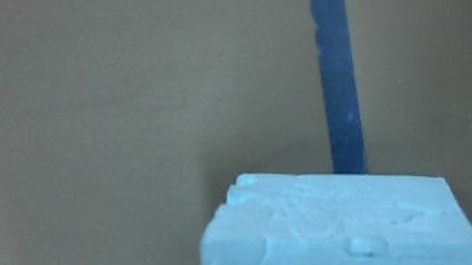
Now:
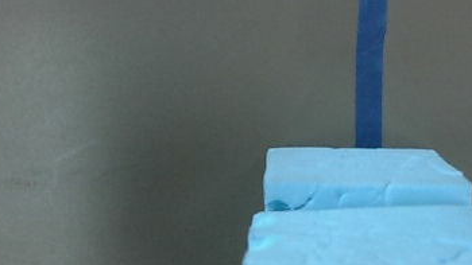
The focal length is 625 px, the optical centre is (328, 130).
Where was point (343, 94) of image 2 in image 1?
out of view
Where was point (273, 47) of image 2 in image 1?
out of view
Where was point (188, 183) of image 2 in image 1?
out of view
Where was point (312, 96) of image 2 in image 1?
out of view
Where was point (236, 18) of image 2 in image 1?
out of view
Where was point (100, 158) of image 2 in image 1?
out of view
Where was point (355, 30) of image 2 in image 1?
out of view
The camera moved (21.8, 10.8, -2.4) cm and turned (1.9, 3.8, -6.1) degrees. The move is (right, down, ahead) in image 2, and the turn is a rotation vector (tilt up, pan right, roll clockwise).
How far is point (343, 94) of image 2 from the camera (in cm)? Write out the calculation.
Match in image 1: out of view, so can't triangulate
Estimated depth ~ 22.9 cm
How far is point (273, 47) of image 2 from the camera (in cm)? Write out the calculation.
Match in image 1: out of view, so can't triangulate
Estimated depth ~ 22.5 cm
